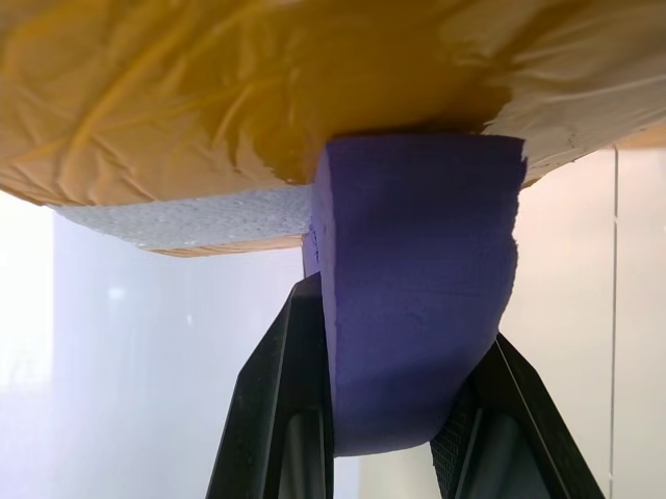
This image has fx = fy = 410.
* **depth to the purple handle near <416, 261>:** 5.6 centimetres
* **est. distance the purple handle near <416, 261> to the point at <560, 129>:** 3.2 centimetres
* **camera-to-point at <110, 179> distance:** 6.6 centimetres
